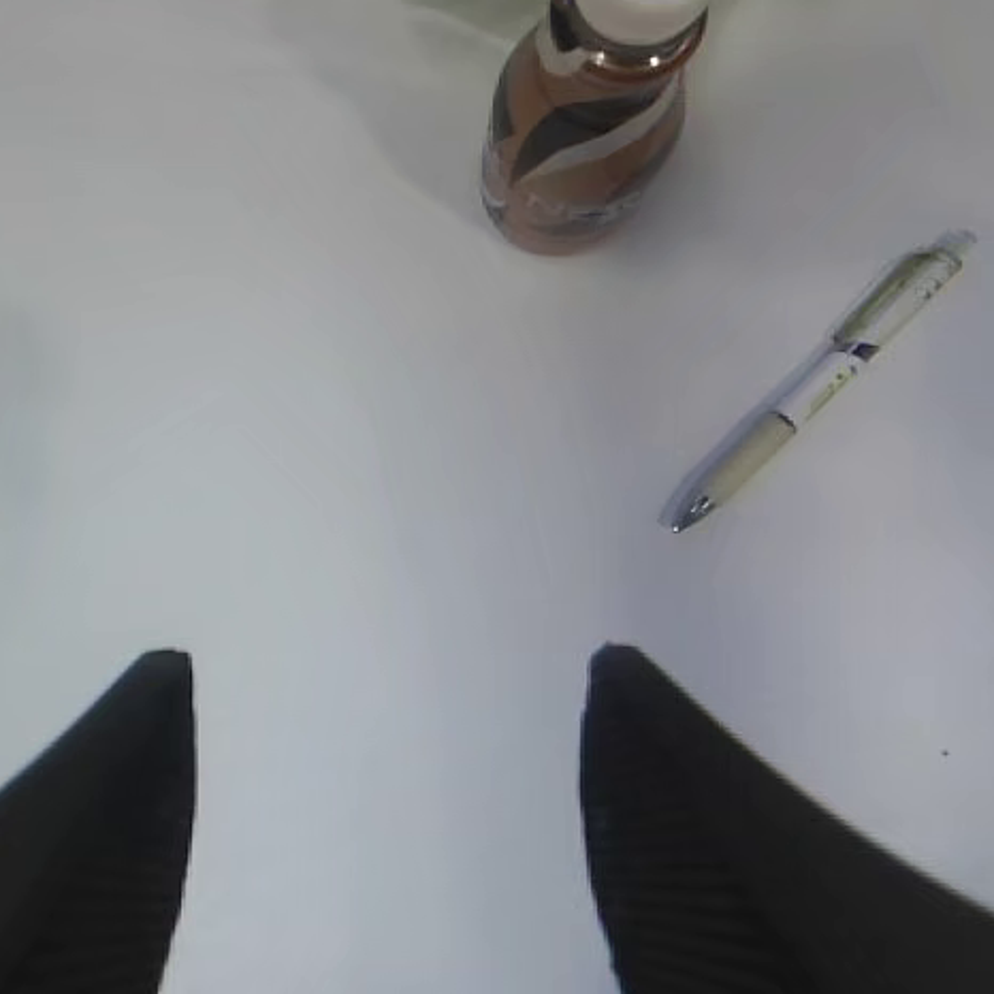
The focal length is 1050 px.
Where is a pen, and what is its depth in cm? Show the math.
Position in the image: (918, 274)
Edges: (671, 528), (962, 231)
Span in the image = √((962 − 671)² + (528 − 231)²) = 416 px
Physical span ≈ 15.1 cm
Distance from the camera = focal length × physical span ÷ span in the image = 1050 × 15.1 ÷ 416 = 38.1 cm
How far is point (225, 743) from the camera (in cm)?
37.7
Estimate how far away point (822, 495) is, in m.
0.377
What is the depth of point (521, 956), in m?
0.369
